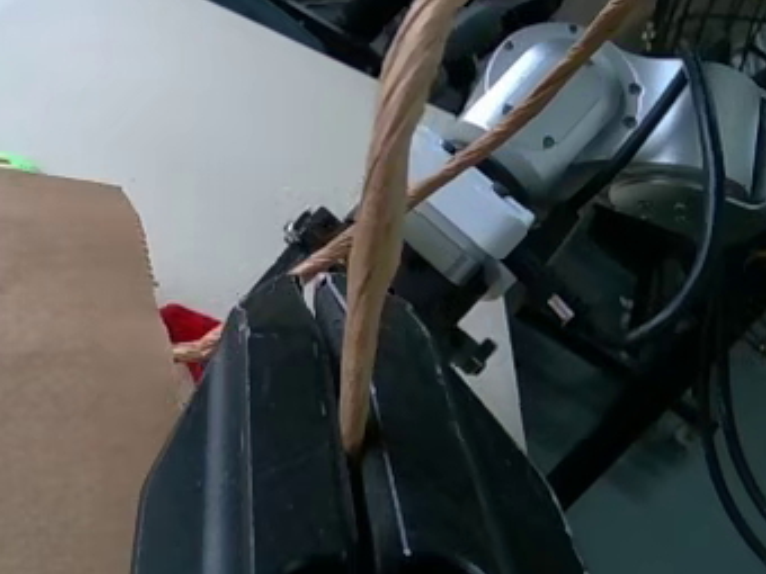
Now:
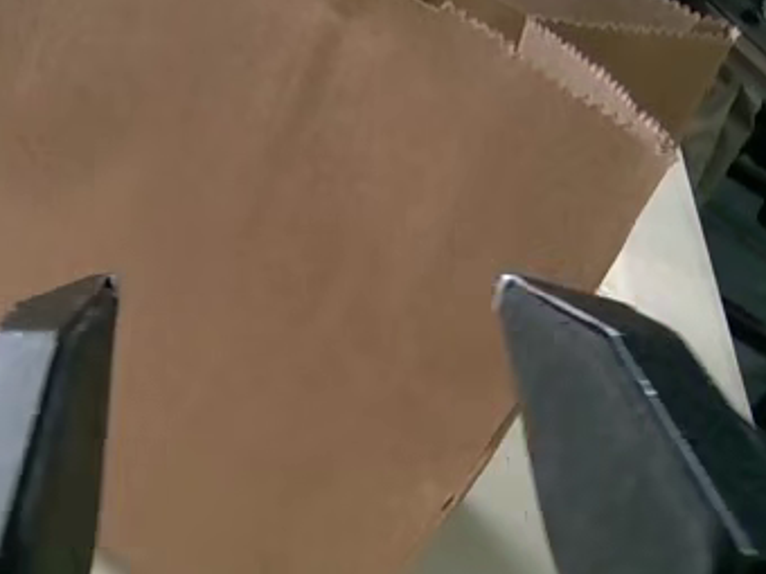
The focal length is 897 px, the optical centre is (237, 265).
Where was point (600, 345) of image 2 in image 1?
on the gripper
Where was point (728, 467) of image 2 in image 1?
on the gripper
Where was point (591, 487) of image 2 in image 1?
on the gripper
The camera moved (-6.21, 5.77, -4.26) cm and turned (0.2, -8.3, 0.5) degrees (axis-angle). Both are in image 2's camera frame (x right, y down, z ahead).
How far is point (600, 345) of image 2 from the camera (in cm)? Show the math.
Match in image 1: it moves with the camera, so can't triangulate
Depth ≈ 7.8 cm
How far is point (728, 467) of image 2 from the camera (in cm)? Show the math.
Match in image 1: it moves with the camera, so can't triangulate
Depth ≈ 6.5 cm
